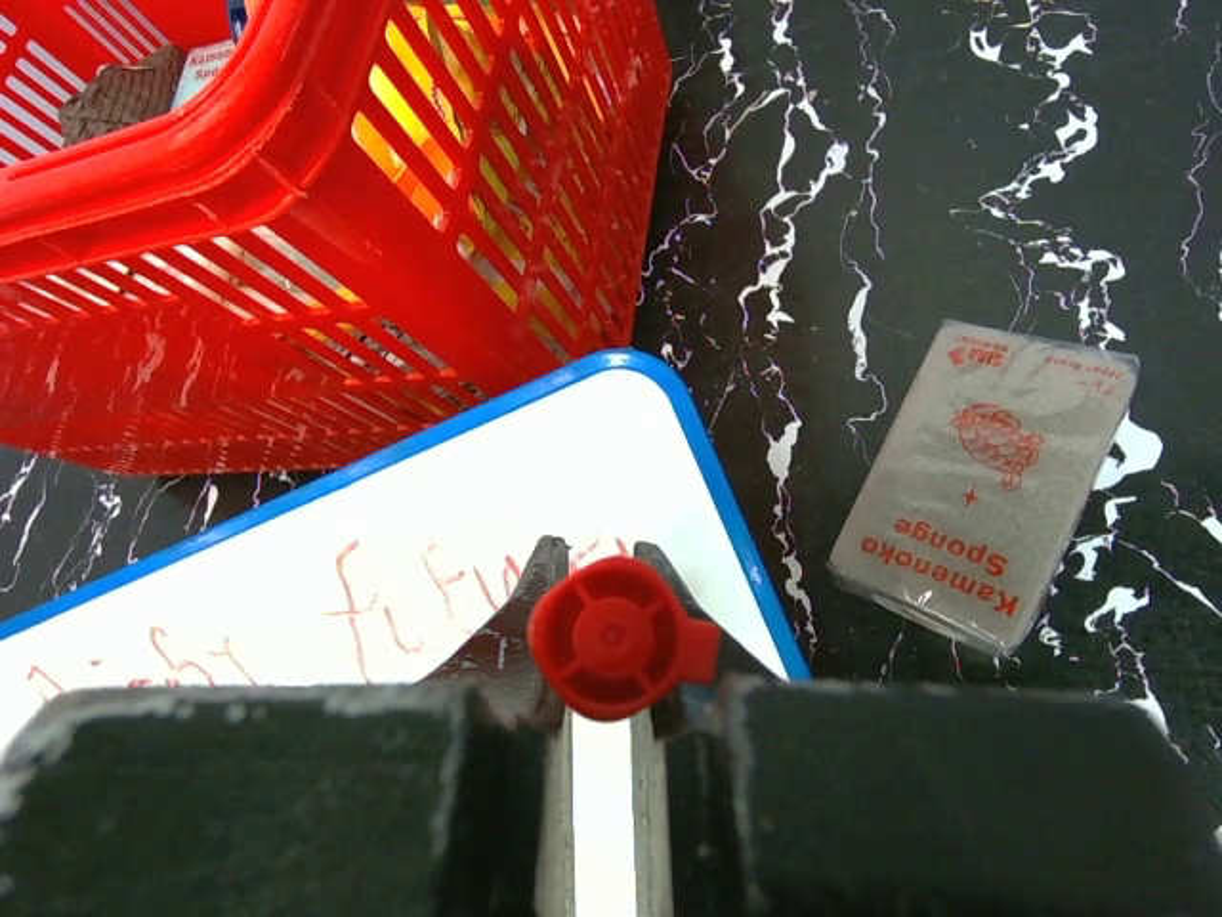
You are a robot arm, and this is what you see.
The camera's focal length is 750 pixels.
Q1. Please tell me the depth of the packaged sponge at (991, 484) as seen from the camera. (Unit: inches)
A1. 10.4 in.

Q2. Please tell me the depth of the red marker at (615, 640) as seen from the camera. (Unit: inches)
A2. 3.0 in.

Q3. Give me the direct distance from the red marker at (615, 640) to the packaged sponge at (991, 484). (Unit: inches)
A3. 9.0 in.

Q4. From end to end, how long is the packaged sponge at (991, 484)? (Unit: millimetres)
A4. 115 mm.

